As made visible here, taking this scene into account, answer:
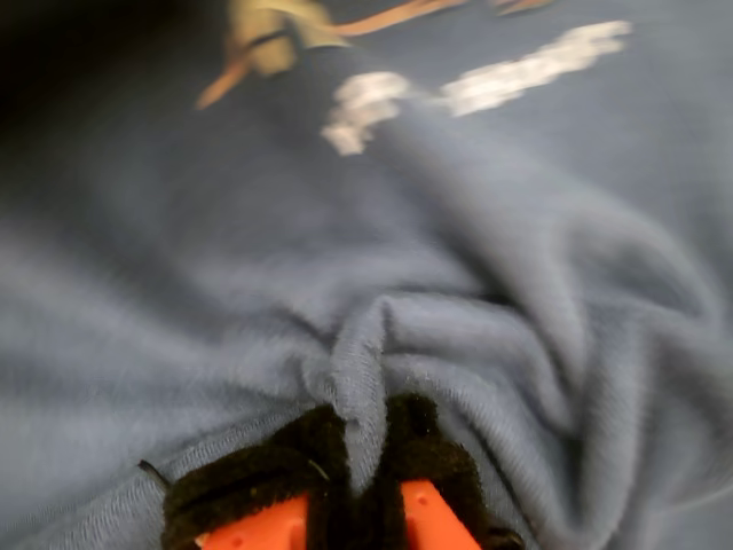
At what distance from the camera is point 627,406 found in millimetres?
81

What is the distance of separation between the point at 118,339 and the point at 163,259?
0.80 inches

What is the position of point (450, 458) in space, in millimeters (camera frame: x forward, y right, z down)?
(66, 20, 32)

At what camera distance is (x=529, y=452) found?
0.264ft

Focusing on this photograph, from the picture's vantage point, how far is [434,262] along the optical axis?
0.296 feet

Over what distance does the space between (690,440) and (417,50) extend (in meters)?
0.108

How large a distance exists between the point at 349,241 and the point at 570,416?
0.062 metres

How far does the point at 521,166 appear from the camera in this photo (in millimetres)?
84

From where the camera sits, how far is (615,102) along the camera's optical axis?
0.307ft

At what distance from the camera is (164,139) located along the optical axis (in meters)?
0.091

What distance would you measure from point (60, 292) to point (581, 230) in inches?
4.58

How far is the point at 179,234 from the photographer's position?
0.092 m

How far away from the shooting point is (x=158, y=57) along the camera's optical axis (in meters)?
0.087

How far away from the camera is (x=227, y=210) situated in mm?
93

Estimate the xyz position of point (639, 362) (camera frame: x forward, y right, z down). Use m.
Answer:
(0.083, 0.065, 0.019)

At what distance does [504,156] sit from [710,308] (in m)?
0.056

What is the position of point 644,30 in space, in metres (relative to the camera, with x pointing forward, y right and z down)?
(0.092, 0.075, -0.059)

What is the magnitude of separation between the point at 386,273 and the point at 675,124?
0.078 metres
